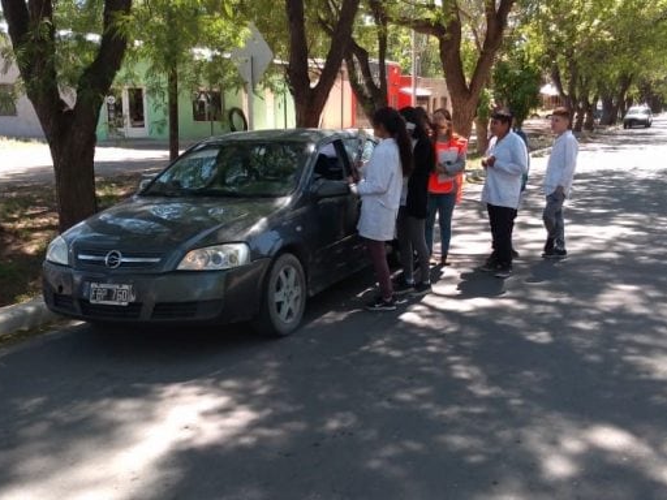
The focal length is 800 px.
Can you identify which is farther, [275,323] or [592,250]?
[592,250]

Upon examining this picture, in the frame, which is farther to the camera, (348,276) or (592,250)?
(592,250)

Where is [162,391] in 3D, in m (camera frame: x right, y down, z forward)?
(-1.04, 0.87, 4.98)

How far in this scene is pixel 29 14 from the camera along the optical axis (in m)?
8.41

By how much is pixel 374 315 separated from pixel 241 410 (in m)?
2.14

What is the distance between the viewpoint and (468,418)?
4306 mm

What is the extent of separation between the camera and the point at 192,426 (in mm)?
4401

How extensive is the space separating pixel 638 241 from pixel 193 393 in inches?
255

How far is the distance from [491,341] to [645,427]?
67.3 inches

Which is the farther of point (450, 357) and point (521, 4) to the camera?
point (521, 4)

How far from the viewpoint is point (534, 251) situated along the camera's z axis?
29.6 feet

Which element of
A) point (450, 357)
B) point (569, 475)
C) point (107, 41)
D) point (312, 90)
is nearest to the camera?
point (569, 475)

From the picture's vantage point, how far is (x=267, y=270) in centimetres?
574

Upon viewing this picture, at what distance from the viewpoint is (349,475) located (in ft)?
12.1

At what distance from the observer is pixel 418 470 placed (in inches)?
146

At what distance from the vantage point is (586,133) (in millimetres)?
40687

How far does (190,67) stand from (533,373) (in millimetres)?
7195

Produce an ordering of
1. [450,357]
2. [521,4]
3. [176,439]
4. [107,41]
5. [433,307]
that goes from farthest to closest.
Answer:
[521,4] → [107,41] → [433,307] → [450,357] → [176,439]

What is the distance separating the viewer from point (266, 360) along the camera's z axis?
5.49 metres

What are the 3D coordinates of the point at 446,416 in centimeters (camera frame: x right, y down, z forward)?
(62, 91, 436)

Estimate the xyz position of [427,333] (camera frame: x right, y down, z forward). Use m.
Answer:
(0.71, 0.63, 5.96)

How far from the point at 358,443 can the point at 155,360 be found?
2053mm

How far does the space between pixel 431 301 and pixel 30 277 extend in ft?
12.6
